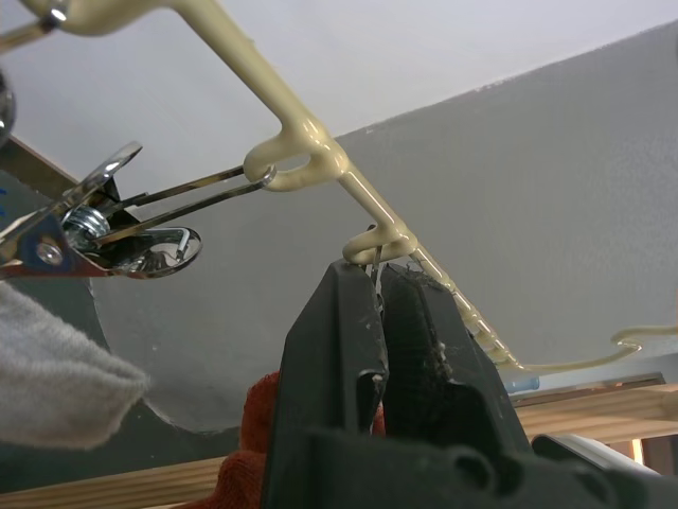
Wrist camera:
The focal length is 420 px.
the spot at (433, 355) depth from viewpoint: 6.6 centimeters
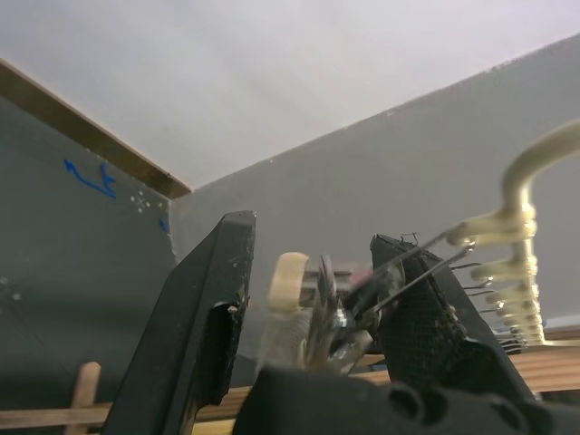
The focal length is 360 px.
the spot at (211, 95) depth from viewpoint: 77.8 centimeters
